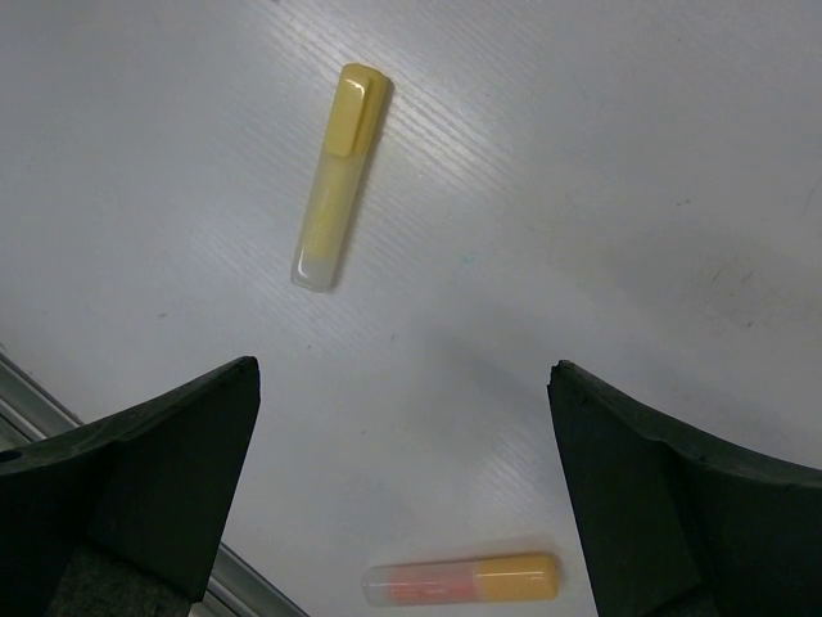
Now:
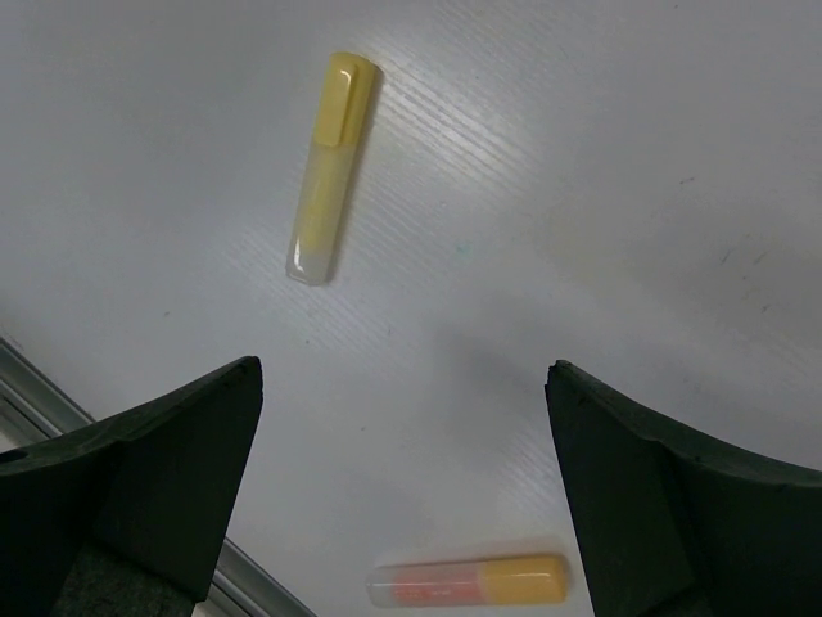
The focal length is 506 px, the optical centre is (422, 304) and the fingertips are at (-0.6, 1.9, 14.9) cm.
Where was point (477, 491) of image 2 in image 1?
[472, 493]
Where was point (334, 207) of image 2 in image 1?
[342, 216]
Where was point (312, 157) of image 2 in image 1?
[322, 166]
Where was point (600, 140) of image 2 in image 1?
[604, 160]
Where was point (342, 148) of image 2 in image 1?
[352, 158]
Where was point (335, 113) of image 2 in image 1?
[348, 124]
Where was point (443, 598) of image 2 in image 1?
[439, 596]
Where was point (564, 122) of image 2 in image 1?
[570, 142]
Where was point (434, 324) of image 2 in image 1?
[435, 331]
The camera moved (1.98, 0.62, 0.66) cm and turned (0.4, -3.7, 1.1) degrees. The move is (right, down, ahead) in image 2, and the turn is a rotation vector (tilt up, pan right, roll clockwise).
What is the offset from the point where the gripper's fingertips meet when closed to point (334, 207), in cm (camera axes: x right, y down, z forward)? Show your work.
Same point in image 1: (342, 216)
Lens distortion: small
Corrected for the turn = (342, 216) rotated by (-0.4, 3.7, -1.1) degrees = (374, 222)
Parallax in x = 374 - 334 = 40 px
Pixels from centre = 374 - 422 = -48 px
Depth = (focal length * move right - pixels from centre * move ahead) / parallax = (506 * 1.98 - (-48) * 0.66) / 40 = (1001.88 - (-31.68)) / 40 = 1033.56 / 40 = 25.8 cm
Right of the camera = (x - centre x) * depth / focal length = (334 - 422) * 25.8 / 506 = -4.5 cm
Down from the camera = (y - centre y) * depth / focal length = (207 - 304) * 25.8 / 506 = -4.9 cm
From the fingertips = (right, down, depth) - fingertips = (-4.5, -4.9, 25.8) - (-0.6, 1.9, 14.9) = (-3.9, -6.8, 10.9) cm
If I closed now, would that point be between the fingertips? no
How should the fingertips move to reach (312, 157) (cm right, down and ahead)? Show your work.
Same point in image 1: (322, 166)
Lens distortion: small
Corrected for the turn = (322, 166) rotated by (-0.4, 3.7, -1.1) degrees = (353, 173)
Parallax in x = 353 - 312 = 41 px
Pixels from centre = 353 - 422 = -69 px
Depth = (focal length * move right - pixels from centre * move ahead) / parallax = (506 * 1.98 - (-69) * 0.66) / 41 = (1001.88 - (-45.54)) / 41 = 1047.42 / 41 = 25.5 cm
Right of the camera = (x - centre x) * depth / focal length = (312 - 422) * 25.5 / 506 = -5.5 cm
Down from the camera = (y - centre y) * depth / focal length = (157 - 304) * 25.5 / 506 = -7.4 cm
From the fingertips = (right, down, depth) - fingertips = (-5.5, -7.4, 25.5) - (-0.6, 1.9, 14.9) = (-4.9, -9.3, 10.6) cm
If I closed now, would that point be between the fingertips? no
